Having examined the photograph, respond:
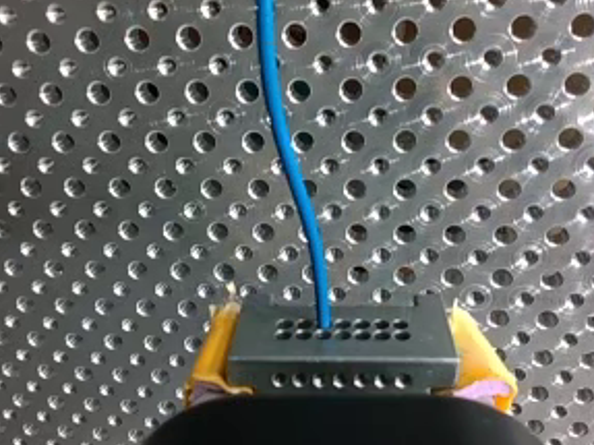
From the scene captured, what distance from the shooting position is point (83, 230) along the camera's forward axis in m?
0.29

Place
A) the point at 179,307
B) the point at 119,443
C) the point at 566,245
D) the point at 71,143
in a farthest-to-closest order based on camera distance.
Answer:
the point at 119,443
the point at 179,307
the point at 71,143
the point at 566,245

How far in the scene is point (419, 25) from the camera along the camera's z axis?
8.68 inches

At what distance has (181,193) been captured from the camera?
0.27 m

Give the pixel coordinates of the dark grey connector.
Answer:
[342, 346]

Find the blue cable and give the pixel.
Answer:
(290,152)

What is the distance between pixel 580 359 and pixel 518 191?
8.5cm

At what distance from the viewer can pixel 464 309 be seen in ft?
0.88

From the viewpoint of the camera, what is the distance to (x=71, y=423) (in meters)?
0.34

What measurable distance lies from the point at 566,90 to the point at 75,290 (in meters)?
0.23

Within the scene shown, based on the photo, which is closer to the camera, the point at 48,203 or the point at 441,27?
the point at 441,27

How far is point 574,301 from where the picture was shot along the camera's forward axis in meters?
0.26

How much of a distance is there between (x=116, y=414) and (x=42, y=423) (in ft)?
0.15

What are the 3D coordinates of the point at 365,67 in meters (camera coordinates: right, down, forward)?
(0.025, -0.057, 0.230)

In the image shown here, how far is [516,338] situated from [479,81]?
0.384 ft

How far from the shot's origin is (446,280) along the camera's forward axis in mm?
264

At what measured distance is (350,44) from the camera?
229 mm

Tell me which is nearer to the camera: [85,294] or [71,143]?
[71,143]

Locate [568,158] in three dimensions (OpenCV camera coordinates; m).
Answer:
(0.102, -0.024, 0.231)
